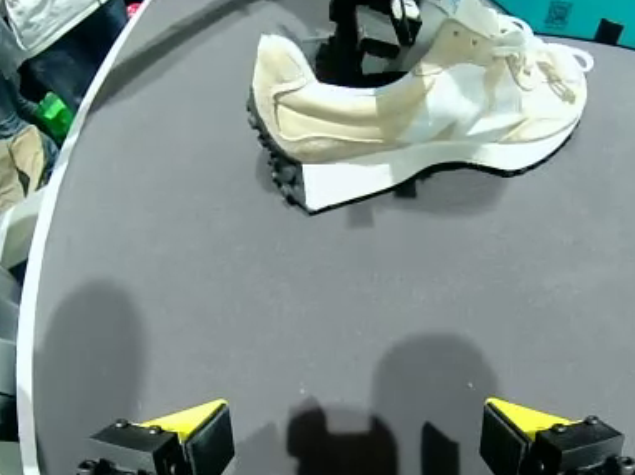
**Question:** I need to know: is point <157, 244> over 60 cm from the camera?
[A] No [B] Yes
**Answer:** [A] No

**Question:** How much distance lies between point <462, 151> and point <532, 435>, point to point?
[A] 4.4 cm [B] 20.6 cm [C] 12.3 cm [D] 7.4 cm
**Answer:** [B] 20.6 cm

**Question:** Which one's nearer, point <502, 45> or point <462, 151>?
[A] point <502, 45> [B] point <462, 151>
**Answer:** [A] point <502, 45>

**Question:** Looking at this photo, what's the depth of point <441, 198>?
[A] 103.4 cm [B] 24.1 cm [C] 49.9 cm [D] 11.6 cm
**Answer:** [B] 24.1 cm

